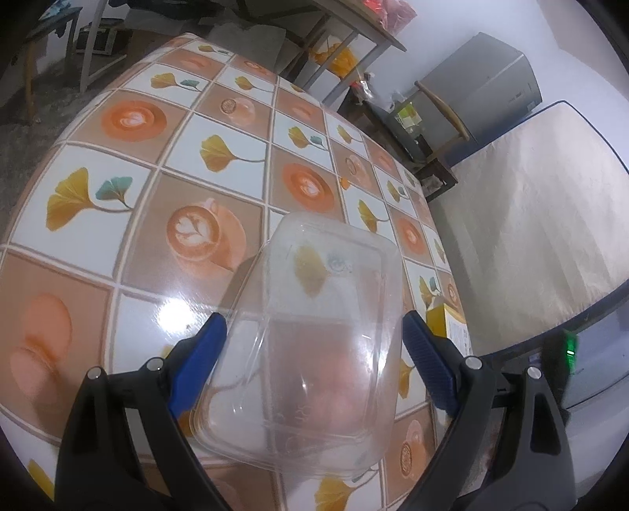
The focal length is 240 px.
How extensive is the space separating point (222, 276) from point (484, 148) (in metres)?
2.110

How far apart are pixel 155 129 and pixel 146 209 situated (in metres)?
0.090

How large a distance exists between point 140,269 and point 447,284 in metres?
0.416

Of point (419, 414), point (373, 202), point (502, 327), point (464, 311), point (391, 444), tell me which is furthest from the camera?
point (464, 311)

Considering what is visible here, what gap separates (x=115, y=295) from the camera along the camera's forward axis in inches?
3.85

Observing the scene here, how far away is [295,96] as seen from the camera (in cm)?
36.5

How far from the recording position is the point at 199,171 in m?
0.173

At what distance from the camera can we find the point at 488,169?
55.30 inches

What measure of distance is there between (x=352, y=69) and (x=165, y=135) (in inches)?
31.11

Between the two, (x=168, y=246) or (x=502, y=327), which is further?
(x=502, y=327)

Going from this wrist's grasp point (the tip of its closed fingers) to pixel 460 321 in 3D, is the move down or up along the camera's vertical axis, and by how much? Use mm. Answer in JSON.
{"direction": "down", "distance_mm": 63}

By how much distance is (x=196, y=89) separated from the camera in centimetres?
21.7

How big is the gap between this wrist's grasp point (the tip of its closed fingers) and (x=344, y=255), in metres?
0.049

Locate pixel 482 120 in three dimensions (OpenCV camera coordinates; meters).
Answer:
(1.348, -1.052, 1.383)

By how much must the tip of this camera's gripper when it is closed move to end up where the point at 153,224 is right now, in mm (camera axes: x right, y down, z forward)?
(-105, -52, 1)

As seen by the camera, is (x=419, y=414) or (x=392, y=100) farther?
(x=392, y=100)

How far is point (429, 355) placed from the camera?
3.31 inches

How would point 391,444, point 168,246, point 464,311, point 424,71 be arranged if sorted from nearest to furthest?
point 168,246
point 391,444
point 464,311
point 424,71

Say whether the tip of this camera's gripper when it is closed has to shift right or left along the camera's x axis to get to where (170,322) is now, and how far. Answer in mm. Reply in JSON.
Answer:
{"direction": "left", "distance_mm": 82}

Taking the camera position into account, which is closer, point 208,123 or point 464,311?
point 208,123

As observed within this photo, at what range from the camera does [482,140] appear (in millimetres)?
1490

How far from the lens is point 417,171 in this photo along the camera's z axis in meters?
1.322

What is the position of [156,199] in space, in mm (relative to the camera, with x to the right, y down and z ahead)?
(-111, -35, 139)

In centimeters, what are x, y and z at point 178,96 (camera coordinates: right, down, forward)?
(-15.0, -16.9, 19.3)

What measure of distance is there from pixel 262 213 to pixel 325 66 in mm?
1291

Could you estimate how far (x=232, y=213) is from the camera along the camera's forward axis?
0.177 meters

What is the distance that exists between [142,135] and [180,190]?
7.1 centimetres
